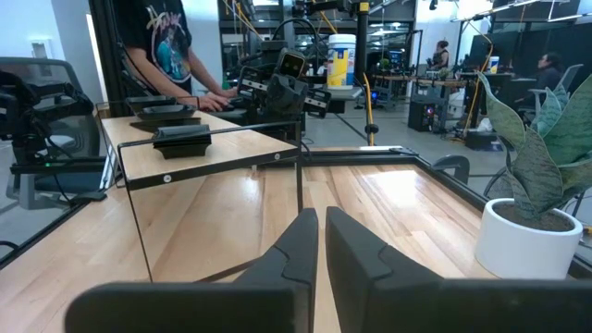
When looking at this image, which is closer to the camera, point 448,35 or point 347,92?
point 347,92

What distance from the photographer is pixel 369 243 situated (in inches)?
2.96

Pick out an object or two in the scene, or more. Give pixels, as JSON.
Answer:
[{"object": "person", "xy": [177, 46]}]

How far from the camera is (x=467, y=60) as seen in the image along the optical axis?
418.6cm

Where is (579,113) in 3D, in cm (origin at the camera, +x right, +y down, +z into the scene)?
(28.4, -5.6, 29.5)

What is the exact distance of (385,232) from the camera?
0.468m

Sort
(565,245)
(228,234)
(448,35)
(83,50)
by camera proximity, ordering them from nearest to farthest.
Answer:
1. (565,245)
2. (228,234)
3. (83,50)
4. (448,35)

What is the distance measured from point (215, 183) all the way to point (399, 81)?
17.005ft

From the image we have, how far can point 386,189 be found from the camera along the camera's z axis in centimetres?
63.2

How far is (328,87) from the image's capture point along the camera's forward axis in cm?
123.5

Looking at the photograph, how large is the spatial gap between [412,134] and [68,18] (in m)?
4.871

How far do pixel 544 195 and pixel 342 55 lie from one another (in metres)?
0.977

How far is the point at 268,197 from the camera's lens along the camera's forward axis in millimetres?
592

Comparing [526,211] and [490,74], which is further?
[490,74]

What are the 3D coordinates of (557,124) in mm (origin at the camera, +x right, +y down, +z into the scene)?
(279, -48, 313)

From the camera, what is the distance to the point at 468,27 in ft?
13.584

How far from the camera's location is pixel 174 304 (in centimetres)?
3.5

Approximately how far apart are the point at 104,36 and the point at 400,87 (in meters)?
5.263
